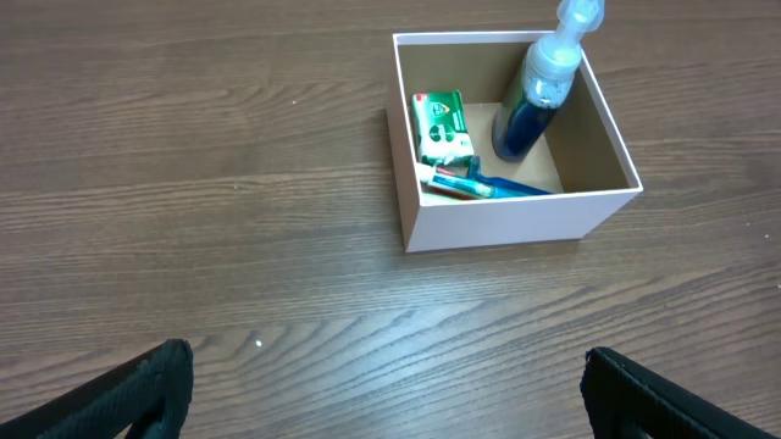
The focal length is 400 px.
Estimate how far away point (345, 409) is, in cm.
32.6
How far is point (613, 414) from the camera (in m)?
0.083
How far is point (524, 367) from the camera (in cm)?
35.0
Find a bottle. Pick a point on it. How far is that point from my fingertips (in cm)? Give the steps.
Where the fingertips would meet: pixel (388, 361), depth ≈ 9.5 cm
Bottle: pixel (538, 92), depth ≈ 35.9 cm
Forward = object depth - fingertip depth = 35.9 - 9.5 = 26.4 cm
Right of the fingertips ≈ 13.4 cm
Down from the fingertips ≈ -15.1 cm
Distance = √(forward² + right² + down²) = √(26.4² + 13.4² + (-15.1)²) = 33.2 cm
